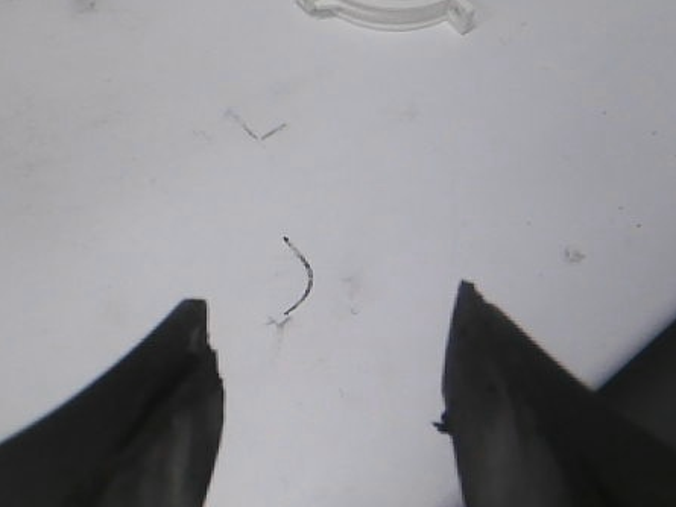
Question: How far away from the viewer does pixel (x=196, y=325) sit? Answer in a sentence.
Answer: From the lens, pixel (x=196, y=325) is about 4.4 inches away.

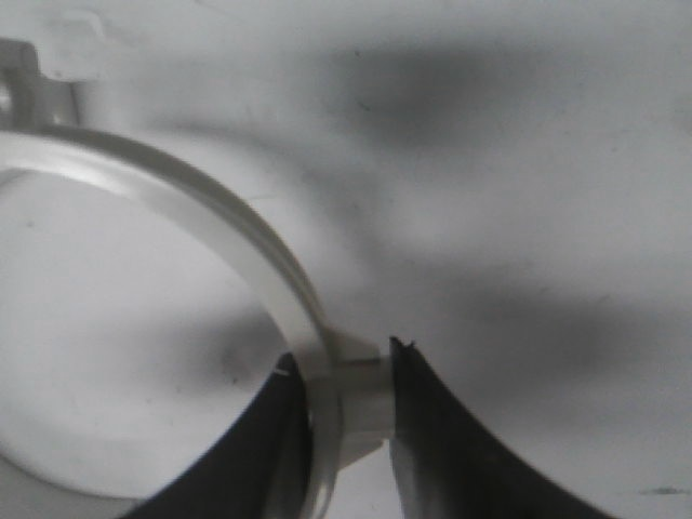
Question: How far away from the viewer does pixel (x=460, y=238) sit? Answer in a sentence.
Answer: From the lens, pixel (x=460, y=238) is about 6.3 inches away.

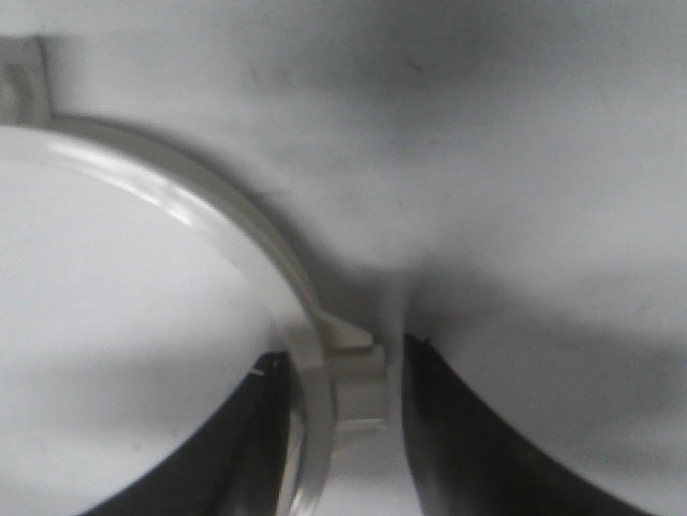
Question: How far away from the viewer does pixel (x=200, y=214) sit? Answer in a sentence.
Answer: From the lens, pixel (x=200, y=214) is about 4.2 inches away.

